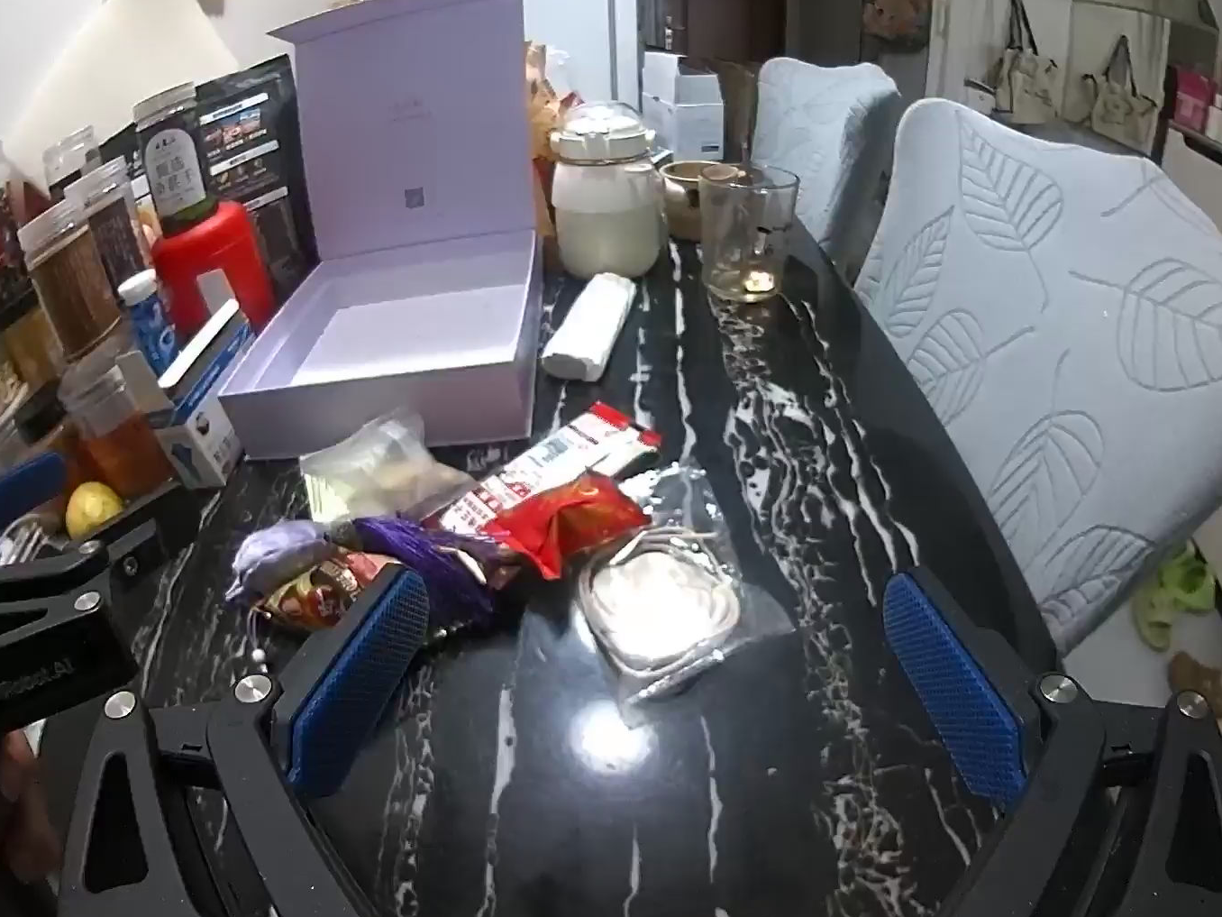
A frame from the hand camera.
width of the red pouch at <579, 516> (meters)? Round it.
About 0.03 meters across.
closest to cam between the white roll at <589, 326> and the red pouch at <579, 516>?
Going with the red pouch.
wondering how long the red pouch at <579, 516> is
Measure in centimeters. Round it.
About 6 centimeters.
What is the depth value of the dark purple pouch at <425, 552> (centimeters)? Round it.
Somewhere near 22 centimeters.
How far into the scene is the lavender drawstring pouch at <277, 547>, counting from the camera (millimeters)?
Around 202 millimeters.
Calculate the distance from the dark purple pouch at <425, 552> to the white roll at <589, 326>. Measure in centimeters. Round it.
Roughly 23 centimeters.
